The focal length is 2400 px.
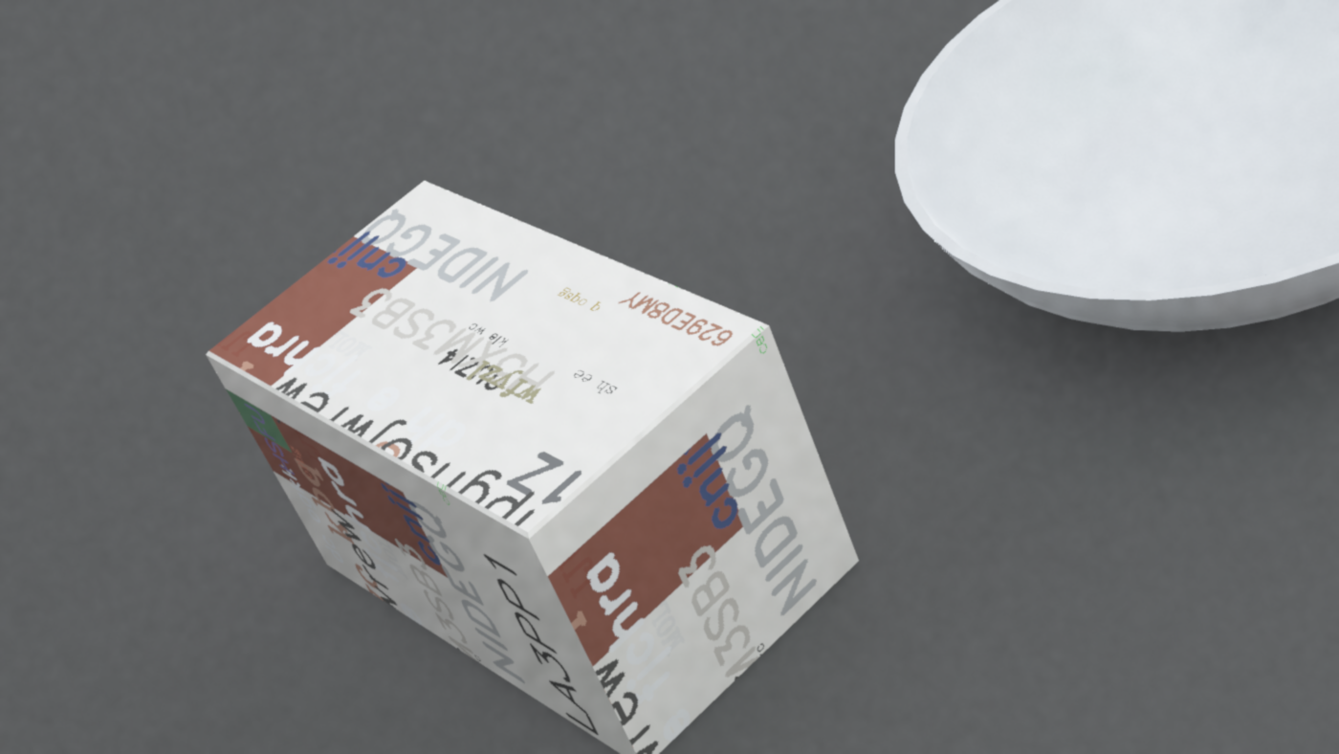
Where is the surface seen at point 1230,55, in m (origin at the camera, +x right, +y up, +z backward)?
(0.147, 0.084, -0.626)

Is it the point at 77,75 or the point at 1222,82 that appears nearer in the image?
the point at 1222,82

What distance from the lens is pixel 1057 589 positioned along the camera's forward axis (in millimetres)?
518

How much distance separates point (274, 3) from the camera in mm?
848

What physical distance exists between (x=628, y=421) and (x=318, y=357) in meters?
0.089

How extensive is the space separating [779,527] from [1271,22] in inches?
8.21

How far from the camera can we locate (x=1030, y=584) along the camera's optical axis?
1.711 ft

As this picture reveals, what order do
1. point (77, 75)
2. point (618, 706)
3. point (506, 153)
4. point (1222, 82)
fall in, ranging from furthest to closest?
1. point (77, 75)
2. point (506, 153)
3. point (1222, 82)
4. point (618, 706)

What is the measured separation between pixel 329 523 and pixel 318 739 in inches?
2.06

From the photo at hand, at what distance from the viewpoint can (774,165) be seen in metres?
0.673

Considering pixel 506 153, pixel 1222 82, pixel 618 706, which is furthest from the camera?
pixel 506 153

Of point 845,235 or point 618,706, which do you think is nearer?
point 618,706

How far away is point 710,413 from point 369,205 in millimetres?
258

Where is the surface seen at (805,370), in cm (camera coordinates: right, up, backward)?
(3.4, 0.2, -60.1)

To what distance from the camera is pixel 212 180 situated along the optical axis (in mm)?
768

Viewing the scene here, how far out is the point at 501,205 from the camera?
0.703m

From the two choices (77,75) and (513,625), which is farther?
(77,75)

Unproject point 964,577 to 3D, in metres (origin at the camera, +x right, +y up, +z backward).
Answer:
(0.065, -0.044, -0.529)

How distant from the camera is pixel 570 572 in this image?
1.585 ft

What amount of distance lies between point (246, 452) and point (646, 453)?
197 mm

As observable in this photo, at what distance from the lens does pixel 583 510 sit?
18.91 inches

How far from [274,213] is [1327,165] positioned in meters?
0.321

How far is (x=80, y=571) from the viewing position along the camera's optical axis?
634 mm
